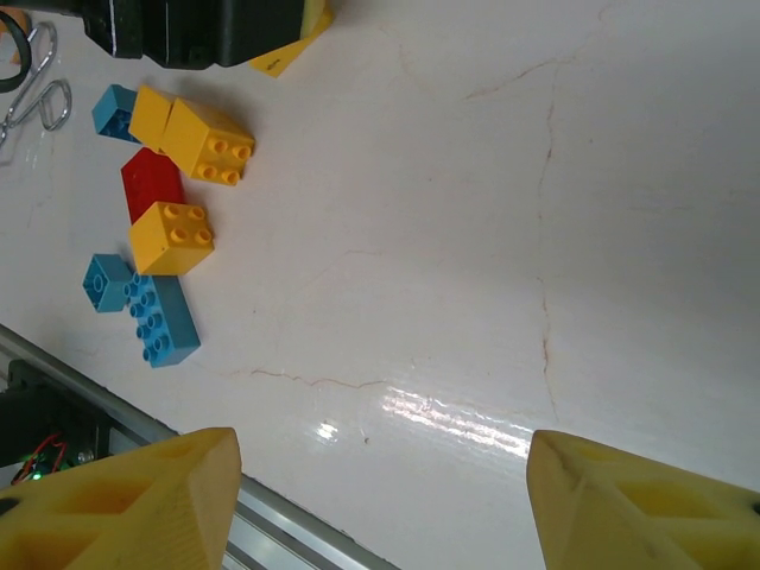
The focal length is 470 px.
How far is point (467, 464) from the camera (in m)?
0.198
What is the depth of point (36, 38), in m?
0.451
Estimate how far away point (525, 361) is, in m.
0.183
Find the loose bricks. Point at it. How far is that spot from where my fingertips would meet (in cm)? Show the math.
Where the fingertips would meet: at (384, 451), depth ≈ 9.4 cm
Loose bricks: at (171, 236), depth ≈ 27.4 cm
Forward = object depth − fingertip depth = 27.4 − 9.4 = 18.0 cm
Right of the fingertips ≈ -12.3 cm
Down from the fingertips ≈ -6.2 cm
Distance = √(forward² + right² + down²) = √(18.0² + (-12.3)² + (-6.2)²) = 22.7 cm
